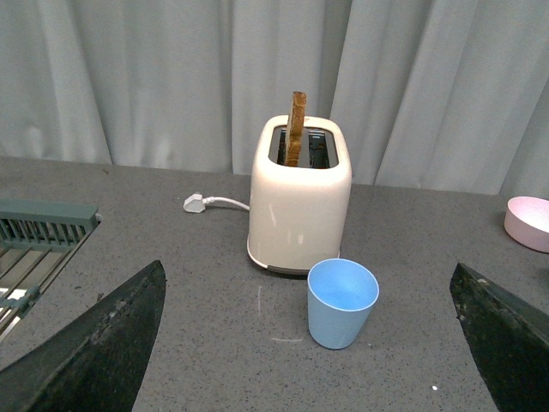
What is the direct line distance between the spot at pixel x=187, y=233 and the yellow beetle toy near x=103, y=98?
Not found
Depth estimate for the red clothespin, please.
No red clothespin visible
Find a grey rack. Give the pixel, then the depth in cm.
x=39, y=236, 61.3 centimetres
